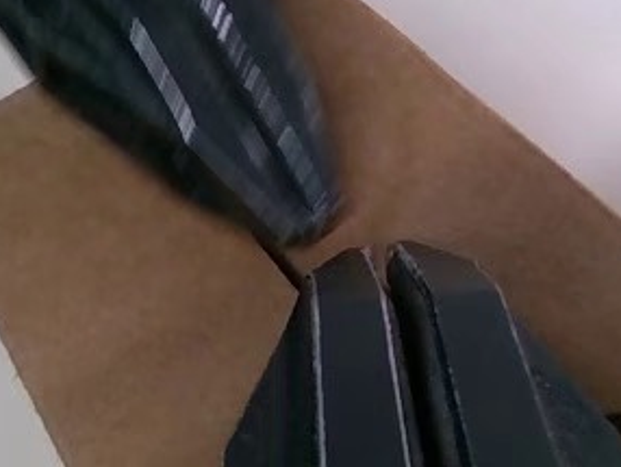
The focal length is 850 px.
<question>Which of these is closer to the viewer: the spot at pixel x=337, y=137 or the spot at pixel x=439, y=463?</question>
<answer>the spot at pixel x=439, y=463</answer>
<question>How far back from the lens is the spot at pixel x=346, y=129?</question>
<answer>0.119m</answer>
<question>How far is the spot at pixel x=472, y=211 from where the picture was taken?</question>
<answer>0.109m</answer>
